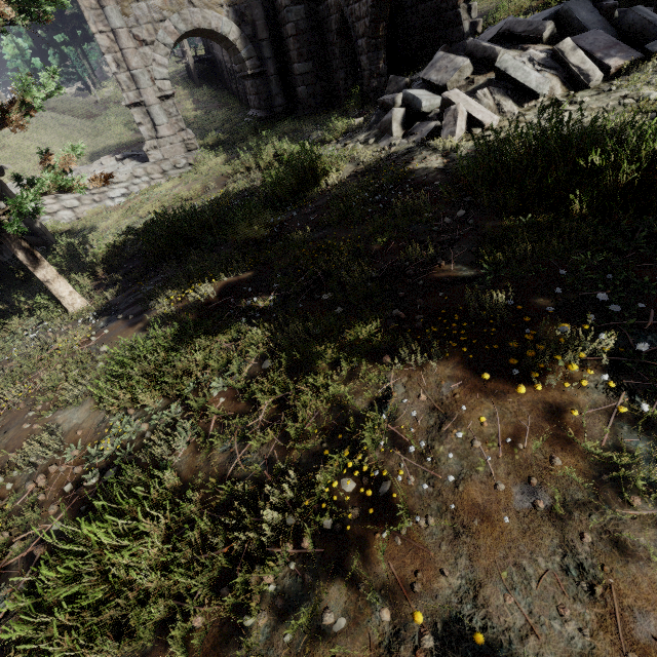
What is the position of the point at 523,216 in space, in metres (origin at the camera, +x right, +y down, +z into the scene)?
(2.23, -1.29, 3.76)

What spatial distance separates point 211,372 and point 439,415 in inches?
98.6

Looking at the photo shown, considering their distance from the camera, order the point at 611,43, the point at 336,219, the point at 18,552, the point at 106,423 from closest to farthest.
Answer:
the point at 18,552
the point at 106,423
the point at 336,219
the point at 611,43

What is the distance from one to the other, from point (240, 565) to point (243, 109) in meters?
26.8

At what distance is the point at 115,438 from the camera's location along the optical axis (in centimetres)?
340

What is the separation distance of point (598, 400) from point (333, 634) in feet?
6.54

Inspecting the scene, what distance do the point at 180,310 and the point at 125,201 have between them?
1357 cm

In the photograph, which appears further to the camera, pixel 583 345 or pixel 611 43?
pixel 611 43

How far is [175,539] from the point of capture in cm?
233

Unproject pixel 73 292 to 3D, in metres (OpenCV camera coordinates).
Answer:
(-5.15, -0.74, 6.63)

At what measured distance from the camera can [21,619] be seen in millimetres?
2318

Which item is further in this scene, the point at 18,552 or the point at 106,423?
the point at 106,423

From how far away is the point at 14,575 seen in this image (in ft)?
8.62

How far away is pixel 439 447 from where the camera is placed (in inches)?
83.0

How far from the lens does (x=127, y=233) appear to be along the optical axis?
1095cm

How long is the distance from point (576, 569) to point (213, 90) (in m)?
35.0

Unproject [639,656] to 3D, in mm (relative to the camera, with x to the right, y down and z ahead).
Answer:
(1262, 1333, 1335)

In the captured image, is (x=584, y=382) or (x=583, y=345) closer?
(x=584, y=382)

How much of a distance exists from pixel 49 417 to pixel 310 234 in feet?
13.6

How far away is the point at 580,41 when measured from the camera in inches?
242

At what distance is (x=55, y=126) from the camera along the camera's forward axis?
2156 centimetres

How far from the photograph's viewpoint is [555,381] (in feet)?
7.00

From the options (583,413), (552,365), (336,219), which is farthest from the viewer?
(336,219)
